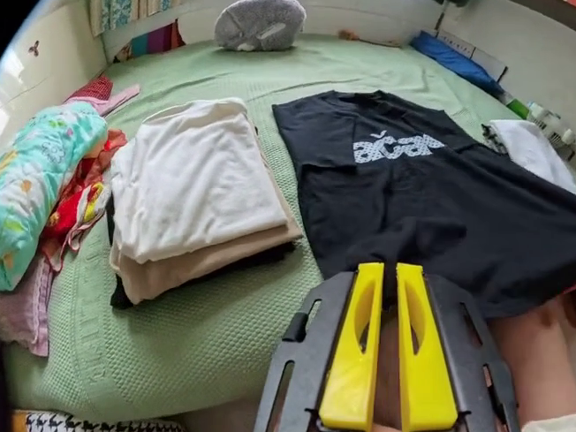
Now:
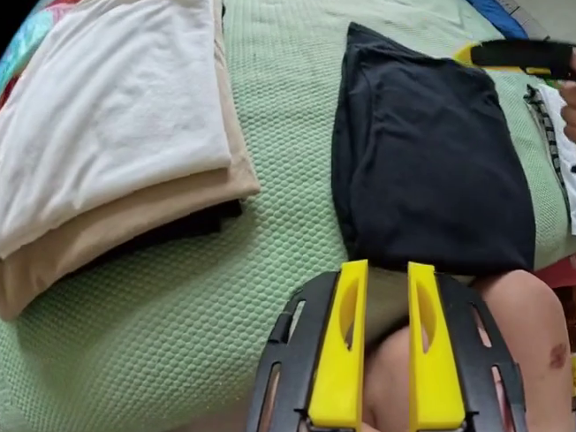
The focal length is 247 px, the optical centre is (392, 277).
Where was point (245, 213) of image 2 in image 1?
[296, 249]
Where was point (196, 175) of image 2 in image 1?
[270, 228]
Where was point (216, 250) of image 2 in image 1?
[282, 269]
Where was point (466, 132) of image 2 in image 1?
[429, 179]
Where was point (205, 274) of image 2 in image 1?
[277, 282]
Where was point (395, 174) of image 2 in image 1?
[381, 217]
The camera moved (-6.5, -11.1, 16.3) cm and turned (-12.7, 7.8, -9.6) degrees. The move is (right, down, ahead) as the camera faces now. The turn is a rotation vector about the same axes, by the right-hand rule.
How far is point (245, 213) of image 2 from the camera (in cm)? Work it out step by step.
Same point in image 1: (296, 249)
Lens distortion: too large to triangulate
Depth by eye ≈ 22.5 cm
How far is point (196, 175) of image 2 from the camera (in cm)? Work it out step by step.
Same point in image 1: (270, 228)
Lens distortion: too large to triangulate
Depth by eye ≈ 16.1 cm
